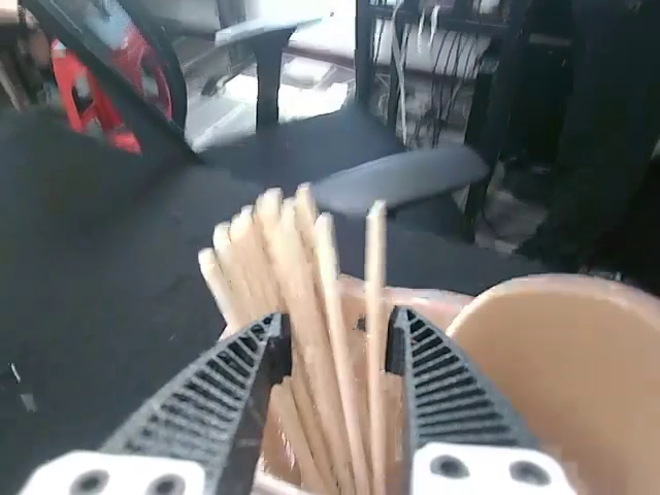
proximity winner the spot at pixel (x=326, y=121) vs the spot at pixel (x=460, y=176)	spot at pixel (x=460, y=176)
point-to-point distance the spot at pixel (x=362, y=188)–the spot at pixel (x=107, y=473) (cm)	35.8
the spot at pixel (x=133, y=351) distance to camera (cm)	32.8
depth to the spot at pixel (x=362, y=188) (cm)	41.4
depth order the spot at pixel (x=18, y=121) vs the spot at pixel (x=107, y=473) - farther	spot at pixel (x=18, y=121)
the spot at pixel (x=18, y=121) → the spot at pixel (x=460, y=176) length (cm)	49.0
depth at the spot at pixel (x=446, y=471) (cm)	7.5
